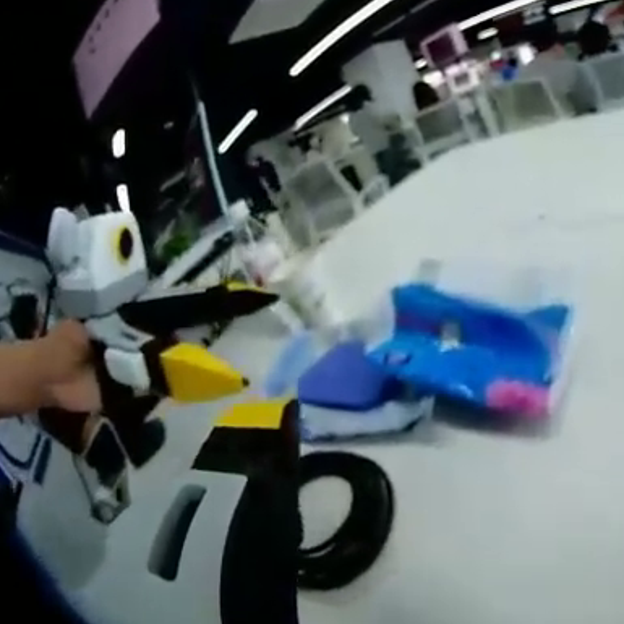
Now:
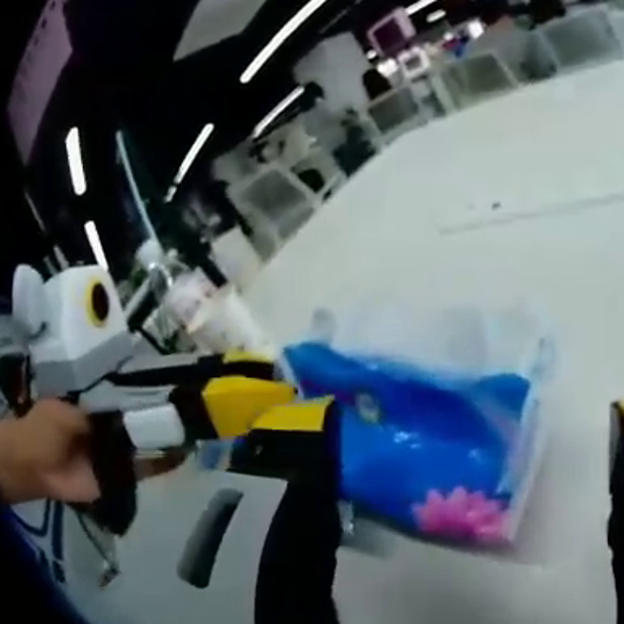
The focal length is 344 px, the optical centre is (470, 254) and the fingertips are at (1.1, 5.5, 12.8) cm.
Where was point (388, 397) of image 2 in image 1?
[466, 323]
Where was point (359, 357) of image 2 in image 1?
[450, 295]
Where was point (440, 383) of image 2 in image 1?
[503, 312]
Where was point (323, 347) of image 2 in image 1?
[426, 287]
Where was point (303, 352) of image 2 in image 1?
[408, 291]
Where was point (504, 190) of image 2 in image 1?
[549, 205]
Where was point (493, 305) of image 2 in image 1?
[544, 267]
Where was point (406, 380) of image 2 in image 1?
[479, 310]
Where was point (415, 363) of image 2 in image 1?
[487, 299]
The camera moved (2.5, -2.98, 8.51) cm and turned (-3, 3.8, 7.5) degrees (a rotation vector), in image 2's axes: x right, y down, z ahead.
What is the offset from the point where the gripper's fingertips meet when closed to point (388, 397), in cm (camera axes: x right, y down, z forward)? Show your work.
In image 1: (466, 323)
Lens distortion: too large to triangulate
Depth by eye ≈ 14.3 cm
Right of the camera ≈ -3.7 cm
Down from the camera ≈ 6.5 cm
Offset = (right, down, depth) − fingertips = (-3.7, 6.5, 14.3) − (1.1, 5.5, 12.8) = (-4.8, 1.0, 1.5) cm
Would closing now pinch that exact spot? no
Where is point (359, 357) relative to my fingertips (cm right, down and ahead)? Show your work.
In image 1: (450, 295)
Lens distortion: too large to triangulate
Depth by eye ≈ 15.0 cm
Right of the camera ≈ -5.2 cm
Down from the camera ≈ 4.8 cm
Offset = (right, down, depth) − fingertips = (-5.2, 4.8, 15.0) − (1.1, 5.5, 12.8) = (-6.3, -0.7, 2.2) cm
Would closing now pinch that exact spot? no
